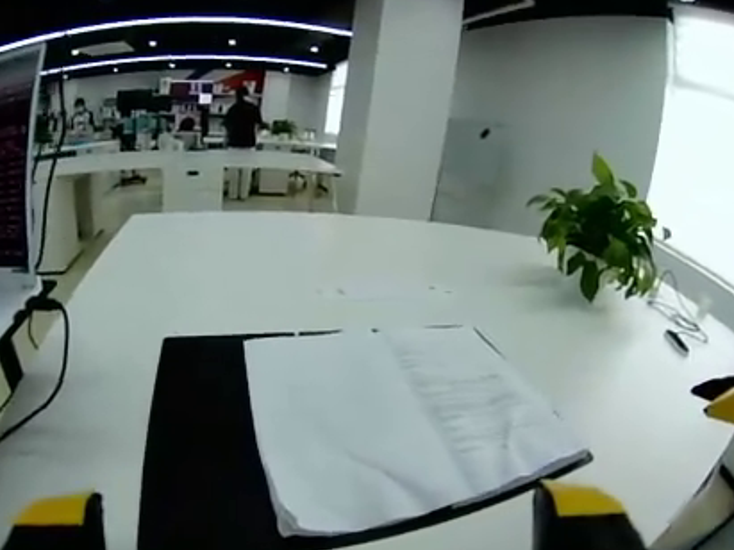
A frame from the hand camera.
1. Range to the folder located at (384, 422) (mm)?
376 millimetres.
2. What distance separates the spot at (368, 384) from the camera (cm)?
43.1 centimetres.
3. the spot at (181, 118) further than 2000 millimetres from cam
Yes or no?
Yes.
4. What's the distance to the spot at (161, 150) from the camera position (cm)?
273.4 centimetres.
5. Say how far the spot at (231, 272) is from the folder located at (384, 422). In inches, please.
17.5 inches.
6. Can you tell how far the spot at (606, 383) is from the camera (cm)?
53.9 centimetres.
